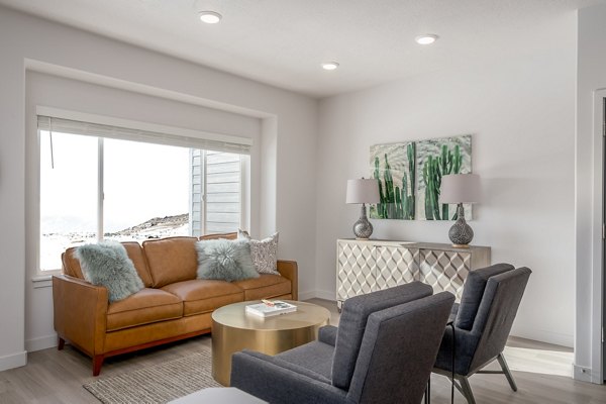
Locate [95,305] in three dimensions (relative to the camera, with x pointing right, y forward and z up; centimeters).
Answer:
(-146, 306, -73)

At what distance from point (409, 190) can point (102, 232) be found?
10.3 ft

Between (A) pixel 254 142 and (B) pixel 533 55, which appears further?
(A) pixel 254 142

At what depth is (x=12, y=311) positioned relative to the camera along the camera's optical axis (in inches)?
126

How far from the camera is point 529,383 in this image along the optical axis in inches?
117

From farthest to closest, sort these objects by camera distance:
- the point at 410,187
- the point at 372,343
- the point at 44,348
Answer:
1. the point at 410,187
2. the point at 44,348
3. the point at 372,343

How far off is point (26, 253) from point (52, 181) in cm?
65

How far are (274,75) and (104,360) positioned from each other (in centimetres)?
316

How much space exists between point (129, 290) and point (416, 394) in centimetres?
237

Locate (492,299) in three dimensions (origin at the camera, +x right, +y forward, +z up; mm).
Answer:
(1022, 2354, -526)

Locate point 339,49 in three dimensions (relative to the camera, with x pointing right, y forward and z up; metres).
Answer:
(0.33, 3.95, 1.38)

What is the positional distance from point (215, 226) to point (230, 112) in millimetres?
1344

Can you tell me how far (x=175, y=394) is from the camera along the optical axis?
276 centimetres

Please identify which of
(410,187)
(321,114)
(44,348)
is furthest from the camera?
(321,114)

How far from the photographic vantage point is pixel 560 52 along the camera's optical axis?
3809 mm

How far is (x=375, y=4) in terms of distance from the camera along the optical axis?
3.04 metres

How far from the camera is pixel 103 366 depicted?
10.6 ft

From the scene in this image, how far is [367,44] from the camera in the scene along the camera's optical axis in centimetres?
382

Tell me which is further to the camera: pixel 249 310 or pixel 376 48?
pixel 376 48

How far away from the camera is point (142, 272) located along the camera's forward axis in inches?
155

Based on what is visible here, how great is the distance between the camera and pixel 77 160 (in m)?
3.97

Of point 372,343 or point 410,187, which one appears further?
point 410,187

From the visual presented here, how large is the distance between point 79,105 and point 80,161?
1.66ft
